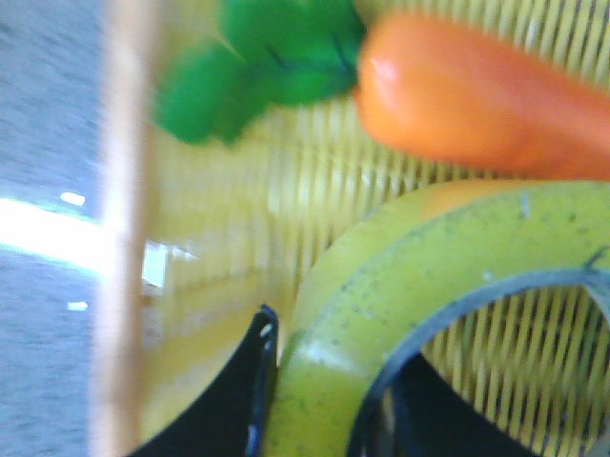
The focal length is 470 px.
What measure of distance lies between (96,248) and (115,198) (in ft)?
0.243

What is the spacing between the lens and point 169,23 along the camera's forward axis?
12.3 centimetres

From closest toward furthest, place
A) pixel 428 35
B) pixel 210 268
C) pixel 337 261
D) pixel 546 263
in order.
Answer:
pixel 546 263 < pixel 337 261 < pixel 428 35 < pixel 210 268

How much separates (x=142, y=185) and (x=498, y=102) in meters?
0.102

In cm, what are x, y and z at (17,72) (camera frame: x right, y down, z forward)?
(-11.2, -5.6, 18.1)

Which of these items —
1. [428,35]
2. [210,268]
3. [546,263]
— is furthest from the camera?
[210,268]

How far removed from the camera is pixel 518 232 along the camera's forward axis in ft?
0.232

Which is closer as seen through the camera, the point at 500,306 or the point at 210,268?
the point at 210,268

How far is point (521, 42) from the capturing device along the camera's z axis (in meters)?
0.164

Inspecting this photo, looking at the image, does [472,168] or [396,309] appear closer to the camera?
[396,309]

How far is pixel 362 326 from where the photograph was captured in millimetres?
74

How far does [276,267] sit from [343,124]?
0.059 meters

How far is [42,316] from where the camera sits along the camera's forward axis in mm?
188

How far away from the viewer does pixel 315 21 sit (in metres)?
0.133

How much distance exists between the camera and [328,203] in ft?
0.572

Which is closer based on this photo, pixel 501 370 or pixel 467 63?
pixel 467 63

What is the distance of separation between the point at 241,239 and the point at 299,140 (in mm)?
42

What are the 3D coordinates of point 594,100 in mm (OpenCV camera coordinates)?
(83, -34, 137)

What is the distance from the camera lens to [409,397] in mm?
71

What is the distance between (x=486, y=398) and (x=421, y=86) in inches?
4.85

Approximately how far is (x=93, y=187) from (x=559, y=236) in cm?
16.7

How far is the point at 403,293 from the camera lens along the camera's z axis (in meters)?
0.073

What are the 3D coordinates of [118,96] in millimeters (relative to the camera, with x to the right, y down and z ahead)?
(-48, -31, 120)
